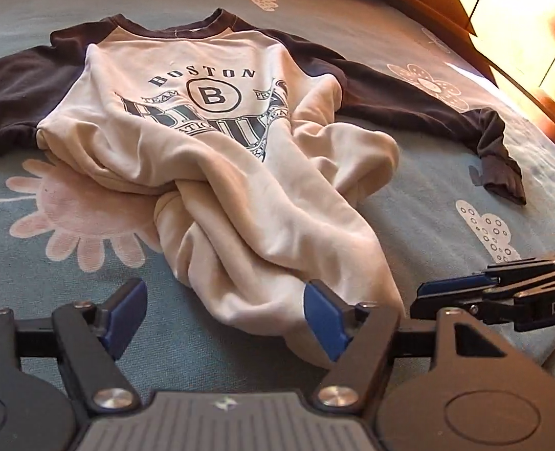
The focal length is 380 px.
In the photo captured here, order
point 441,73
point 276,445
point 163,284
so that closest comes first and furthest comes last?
point 276,445 → point 163,284 → point 441,73

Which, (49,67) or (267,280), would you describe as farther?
(49,67)

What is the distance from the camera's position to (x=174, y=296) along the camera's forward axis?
0.231 meters

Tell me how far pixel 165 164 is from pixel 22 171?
0.417ft

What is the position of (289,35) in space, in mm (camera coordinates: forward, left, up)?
(516, -24, 279)

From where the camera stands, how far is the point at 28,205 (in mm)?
233

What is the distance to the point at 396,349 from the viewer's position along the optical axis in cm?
9.5

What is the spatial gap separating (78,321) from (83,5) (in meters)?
0.587

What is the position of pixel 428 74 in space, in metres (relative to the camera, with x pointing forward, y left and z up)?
(0.654, -0.300, 0.281)

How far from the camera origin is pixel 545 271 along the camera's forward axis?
17.3cm

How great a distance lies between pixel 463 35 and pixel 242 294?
3.095ft

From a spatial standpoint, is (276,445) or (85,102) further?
(85,102)

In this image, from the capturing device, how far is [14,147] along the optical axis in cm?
26.0

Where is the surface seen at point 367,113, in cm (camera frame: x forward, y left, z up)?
(43.3, -11.0, 13.1)

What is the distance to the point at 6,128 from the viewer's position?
0.249 metres

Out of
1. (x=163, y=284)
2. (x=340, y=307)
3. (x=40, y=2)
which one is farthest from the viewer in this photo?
(x=40, y=2)

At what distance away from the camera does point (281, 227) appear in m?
0.212

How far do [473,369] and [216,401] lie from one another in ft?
0.175

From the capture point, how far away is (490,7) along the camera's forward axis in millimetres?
732

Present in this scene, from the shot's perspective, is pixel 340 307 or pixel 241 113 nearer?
pixel 340 307

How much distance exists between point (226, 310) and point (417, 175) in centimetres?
29.4

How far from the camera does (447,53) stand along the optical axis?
0.808m

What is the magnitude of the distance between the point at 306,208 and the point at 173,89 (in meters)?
0.220
